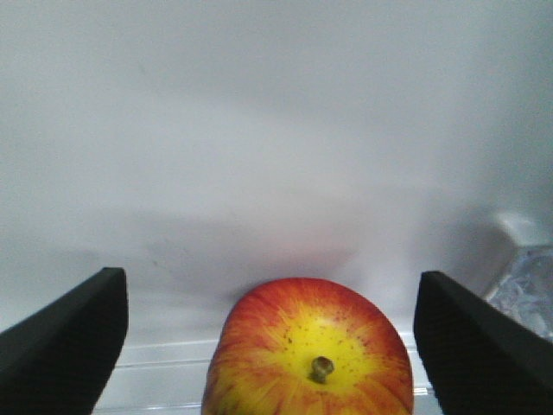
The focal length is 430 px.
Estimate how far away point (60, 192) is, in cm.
16.0
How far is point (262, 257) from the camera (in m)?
0.186
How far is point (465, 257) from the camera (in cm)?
19.8
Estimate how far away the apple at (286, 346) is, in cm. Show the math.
Real span ≈ 6.8 cm
Opposite edges: (217, 346), (403, 346)
Span in pixels = 403 - 217 = 186 px
Depth = focal length * real span / span in pixels = 430 * 6.8 / 186 = 15.7 cm
